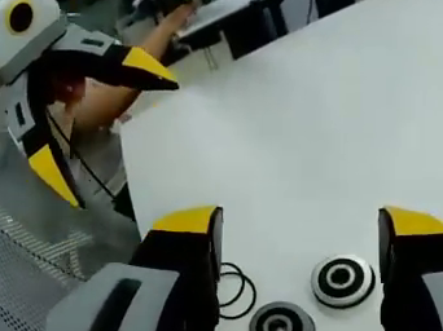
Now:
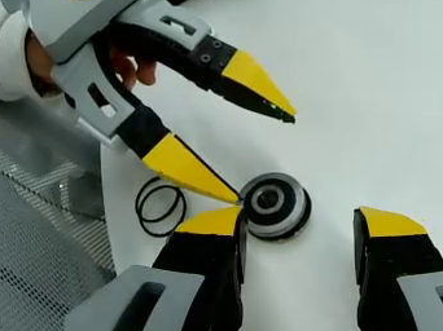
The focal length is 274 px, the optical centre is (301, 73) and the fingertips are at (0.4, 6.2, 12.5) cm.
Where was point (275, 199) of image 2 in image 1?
[347, 276]
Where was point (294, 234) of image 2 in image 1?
[363, 301]
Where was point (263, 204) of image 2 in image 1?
[336, 281]
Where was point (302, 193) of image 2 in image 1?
[368, 269]
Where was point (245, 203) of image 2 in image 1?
[320, 280]
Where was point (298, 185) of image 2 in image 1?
[363, 261]
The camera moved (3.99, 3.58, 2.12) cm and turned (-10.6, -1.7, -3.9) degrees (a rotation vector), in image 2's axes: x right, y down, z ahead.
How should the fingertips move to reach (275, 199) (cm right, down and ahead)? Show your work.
In image 1: (347, 276)
Lens distortion: too large to triangulate
Depth by eye ≈ 14.3 cm
Right of the camera ≈ -1.5 cm
Down from the camera ≈ 7.1 cm
From the fingertips = (right, down, depth) − fingertips = (-1.5, 7.1, 14.3) − (0.4, 6.2, 12.5) = (-1.9, 0.9, 1.8) cm
Between the fingers? no
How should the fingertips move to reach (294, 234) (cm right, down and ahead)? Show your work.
In image 1: (363, 301)
Lens distortion: too large to triangulate
Depth by eye ≈ 13.2 cm
Right of the camera ≈ -0.3 cm
Down from the camera ≈ 8.8 cm
From the fingertips = (right, down, depth) − fingertips = (-0.3, 8.8, 13.2) − (0.4, 6.2, 12.5) = (-0.7, 2.6, 0.7) cm
Between the fingers? no
